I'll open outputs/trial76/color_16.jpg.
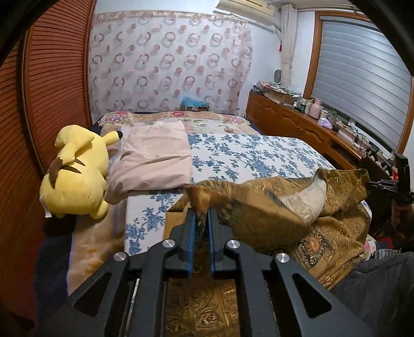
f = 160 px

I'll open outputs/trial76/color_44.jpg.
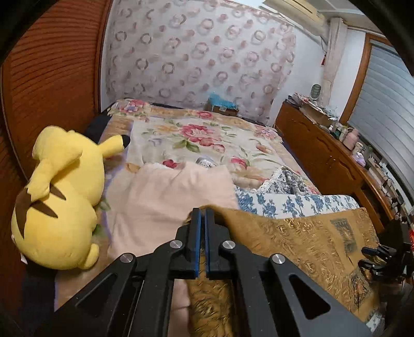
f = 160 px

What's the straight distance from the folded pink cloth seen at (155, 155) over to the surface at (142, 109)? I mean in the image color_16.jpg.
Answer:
That's roughly 192.7 cm.
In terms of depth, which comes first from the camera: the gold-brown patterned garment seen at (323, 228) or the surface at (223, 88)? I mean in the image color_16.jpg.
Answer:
The gold-brown patterned garment seen at (323, 228), by the look of it.
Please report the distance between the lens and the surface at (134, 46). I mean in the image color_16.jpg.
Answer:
About 133.8 cm from the camera.
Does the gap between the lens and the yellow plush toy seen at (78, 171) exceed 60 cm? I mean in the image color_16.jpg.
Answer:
Nope
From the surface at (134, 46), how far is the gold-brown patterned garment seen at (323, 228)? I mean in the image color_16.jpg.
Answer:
roughly 225.7 cm
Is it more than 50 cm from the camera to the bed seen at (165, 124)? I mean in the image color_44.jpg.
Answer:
Yep
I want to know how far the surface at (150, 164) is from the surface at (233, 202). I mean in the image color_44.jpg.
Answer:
About 14.2 cm apart.
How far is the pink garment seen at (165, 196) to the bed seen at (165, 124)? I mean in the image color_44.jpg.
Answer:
I get 85.6 cm.
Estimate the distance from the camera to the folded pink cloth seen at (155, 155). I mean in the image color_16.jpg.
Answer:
Around 31.7 cm.
